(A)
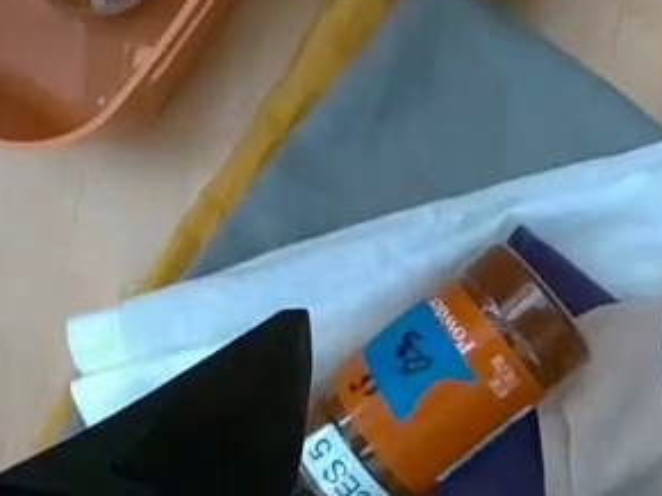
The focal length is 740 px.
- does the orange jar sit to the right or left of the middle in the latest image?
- right
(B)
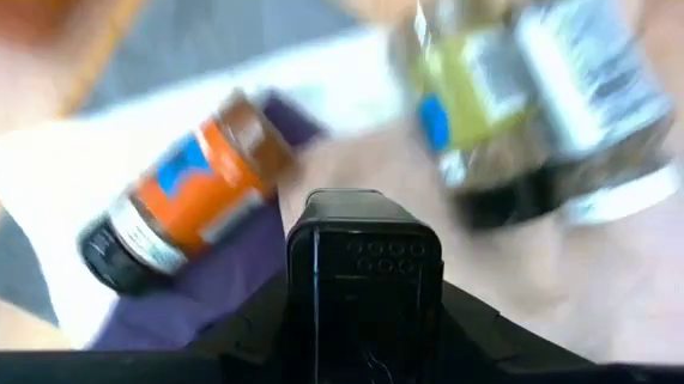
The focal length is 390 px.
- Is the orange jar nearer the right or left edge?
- left
